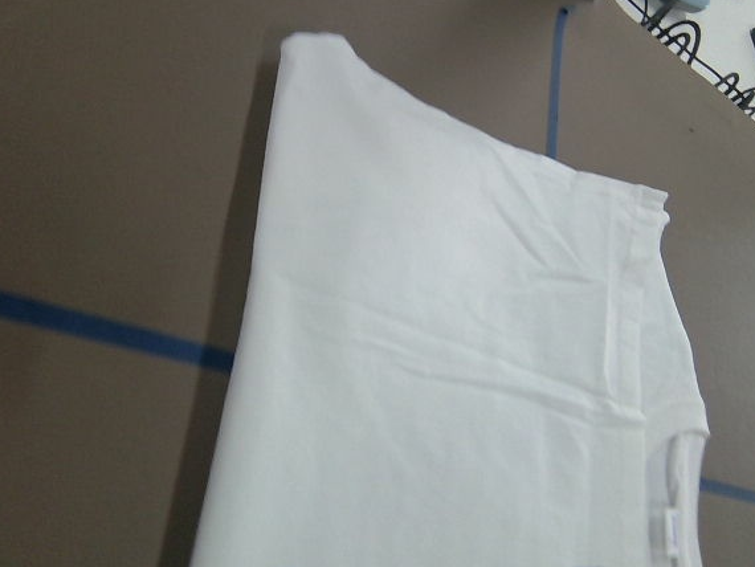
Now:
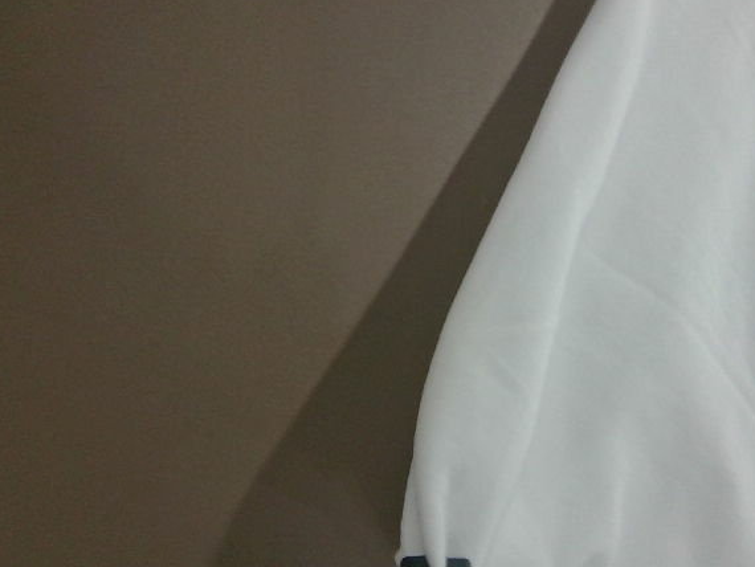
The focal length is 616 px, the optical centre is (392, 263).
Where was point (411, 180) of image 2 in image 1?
out of view
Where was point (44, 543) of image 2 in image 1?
out of view
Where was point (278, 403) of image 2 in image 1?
out of view
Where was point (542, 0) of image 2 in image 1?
out of view
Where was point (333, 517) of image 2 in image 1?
out of view
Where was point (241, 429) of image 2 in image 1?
out of view
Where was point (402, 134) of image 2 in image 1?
out of view
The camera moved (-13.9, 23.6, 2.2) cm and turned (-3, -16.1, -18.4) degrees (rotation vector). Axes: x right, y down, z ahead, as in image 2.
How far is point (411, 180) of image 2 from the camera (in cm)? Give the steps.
In image 1: out of view, so can't triangulate
Depth by eye ≈ 19.5 cm
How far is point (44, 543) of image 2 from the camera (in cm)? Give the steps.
In image 1: out of view, so can't triangulate
Depth by eye ≈ 15.3 cm
